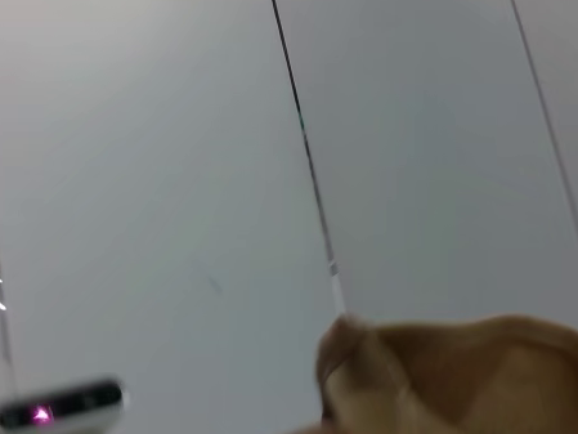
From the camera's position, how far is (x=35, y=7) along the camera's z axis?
96.3cm

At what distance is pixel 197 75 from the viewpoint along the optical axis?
1.041 m

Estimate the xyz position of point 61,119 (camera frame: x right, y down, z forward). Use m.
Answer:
(-0.268, -0.115, 0.927)

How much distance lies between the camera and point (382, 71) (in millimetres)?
917

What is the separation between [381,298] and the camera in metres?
0.942

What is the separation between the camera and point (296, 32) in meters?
1.088

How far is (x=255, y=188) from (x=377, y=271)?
0.200 meters

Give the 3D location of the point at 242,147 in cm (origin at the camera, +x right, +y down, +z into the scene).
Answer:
(-6.2, -9.3, 103.7)

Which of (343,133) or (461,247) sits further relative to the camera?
(343,133)

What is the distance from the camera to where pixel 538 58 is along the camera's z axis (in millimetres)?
707

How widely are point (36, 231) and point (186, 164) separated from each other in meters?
0.208

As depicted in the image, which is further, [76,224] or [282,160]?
[282,160]

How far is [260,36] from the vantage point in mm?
1113

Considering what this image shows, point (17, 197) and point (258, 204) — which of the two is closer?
point (17, 197)

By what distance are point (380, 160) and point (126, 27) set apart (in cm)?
37.2

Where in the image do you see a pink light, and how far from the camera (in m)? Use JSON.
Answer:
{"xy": [41, 415], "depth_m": 0.414}

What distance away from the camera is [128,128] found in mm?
965

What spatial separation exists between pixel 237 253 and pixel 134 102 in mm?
228
